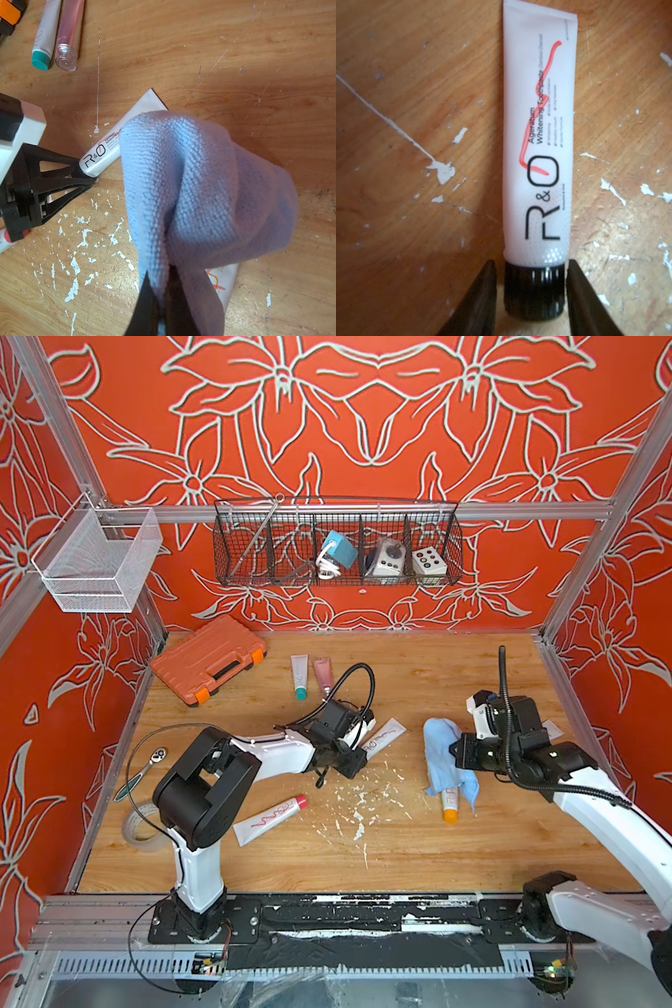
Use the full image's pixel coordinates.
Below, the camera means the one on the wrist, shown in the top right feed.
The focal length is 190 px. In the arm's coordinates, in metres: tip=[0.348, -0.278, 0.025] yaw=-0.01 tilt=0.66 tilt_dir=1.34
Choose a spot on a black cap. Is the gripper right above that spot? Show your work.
Black cap: pixel (533, 290)
Spot straight below the gripper: (529, 270)
Error right in the picture ≈ -0.001 m
Error up in the picture ≈ -0.002 m
Picture right, in the arm's axes = (cos(yaw), sin(yaw)) = (cos(-0.01), sin(-0.01)) = (1.000, -0.010)
Picture up, in the arm's axes = (-sin(yaw), cos(yaw)) = (0.010, 1.000)
Move = error right · picture right + error up · picture up = -0.001 · (1.000, -0.010) + (-0.002) · (0.010, 1.000) = (-0.001, -0.002) m
Target = tip + move = (0.348, -0.278) + (-0.001, -0.002) = (0.347, -0.280) m
Length of the move = √((-0.001)² + (-0.002)²) = 0.002 m
Lined up (within 0.02 m)? 0.002 < 0.02, so yes
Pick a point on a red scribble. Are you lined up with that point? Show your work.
Red scribble: pixel (537, 95)
Spot straight below the gripper: (529, 270)
Error right in the picture ≈ 0.001 m
Error up in the picture ≈ 0.081 m
Picture right, in the arm's axes = (cos(yaw), sin(yaw)) = (cos(-0.01), sin(-0.01)) = (1.000, -0.010)
Picture up, in the arm's axes = (-sin(yaw), cos(yaw)) = (0.010, 1.000)
Move = error right · picture right + error up · picture up = 0.001 · (1.000, -0.010) + 0.081 · (0.010, 1.000) = (0.002, 0.081) m
Target = tip + move = (0.348, -0.278) + (0.002, 0.081) = (0.350, -0.197) m
Length of the move = √(0.002² + 0.081²) = 0.081 m
Lined up (within 0.02 m)? 0.081 ≥ 0.02, so no
